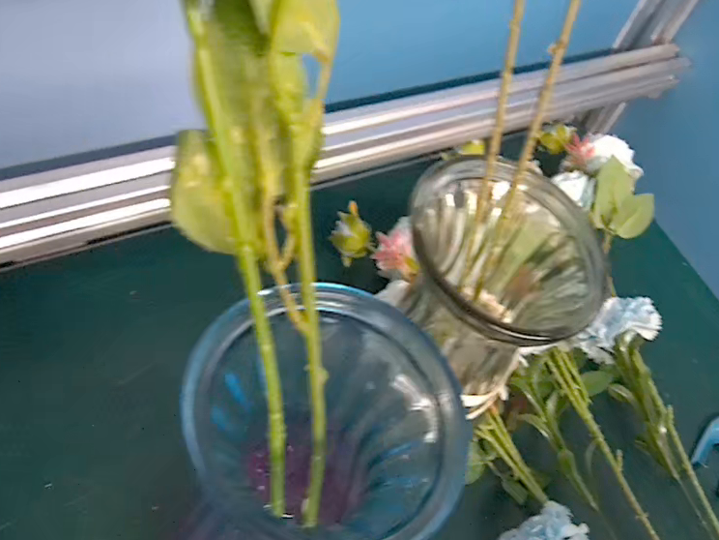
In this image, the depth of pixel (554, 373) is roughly 0.509 meters.
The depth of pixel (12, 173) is 0.419 meters.
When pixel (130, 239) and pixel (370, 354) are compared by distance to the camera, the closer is pixel (370, 354).
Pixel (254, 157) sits 0.215 meters from the camera.
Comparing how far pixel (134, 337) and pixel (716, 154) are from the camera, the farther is pixel (716, 154).
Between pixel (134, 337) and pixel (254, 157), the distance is 0.275 meters.
